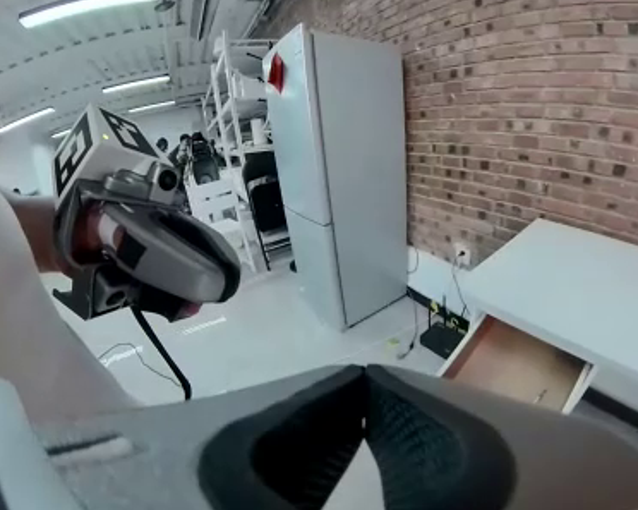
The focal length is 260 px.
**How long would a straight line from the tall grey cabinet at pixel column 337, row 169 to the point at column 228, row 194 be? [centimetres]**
about 139 centimeters

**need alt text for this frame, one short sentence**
Wrist-camera view of a room with a fridge, a brick wall, a white desk and a hand holding a gripper device.

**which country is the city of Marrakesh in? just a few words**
It's in Morocco.

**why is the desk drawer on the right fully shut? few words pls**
It isn't, it's open.

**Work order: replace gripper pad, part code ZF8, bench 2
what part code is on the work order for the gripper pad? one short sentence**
The part code for the gripper pad is ZF8.

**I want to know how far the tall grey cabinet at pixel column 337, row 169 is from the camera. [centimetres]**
about 114 centimeters

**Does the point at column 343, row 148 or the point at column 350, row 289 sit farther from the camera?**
the point at column 350, row 289

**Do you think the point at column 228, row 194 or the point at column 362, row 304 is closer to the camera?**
the point at column 362, row 304

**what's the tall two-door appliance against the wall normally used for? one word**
Refrigeration

